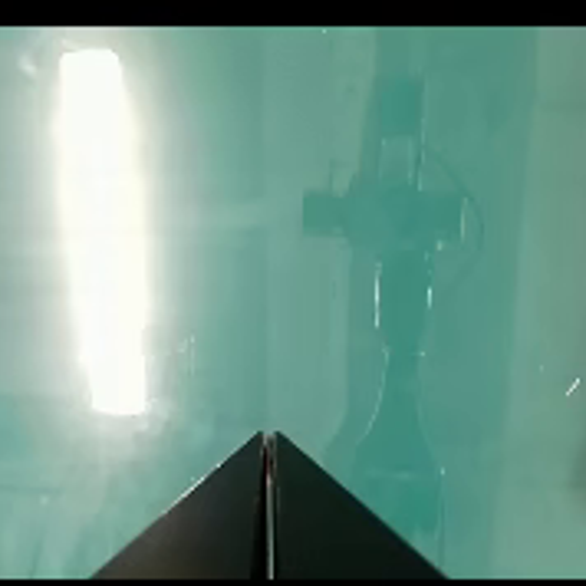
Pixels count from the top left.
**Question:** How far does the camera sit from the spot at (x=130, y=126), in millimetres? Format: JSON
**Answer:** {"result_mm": 366}

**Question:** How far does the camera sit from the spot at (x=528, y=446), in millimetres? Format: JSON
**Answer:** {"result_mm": 385}

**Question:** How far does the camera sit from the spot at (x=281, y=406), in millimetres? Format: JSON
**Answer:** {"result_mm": 388}

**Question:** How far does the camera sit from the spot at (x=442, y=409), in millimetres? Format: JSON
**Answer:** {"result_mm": 384}

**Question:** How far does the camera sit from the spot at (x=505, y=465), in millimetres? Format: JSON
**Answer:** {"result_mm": 388}

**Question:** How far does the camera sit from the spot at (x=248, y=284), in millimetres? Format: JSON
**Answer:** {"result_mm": 379}

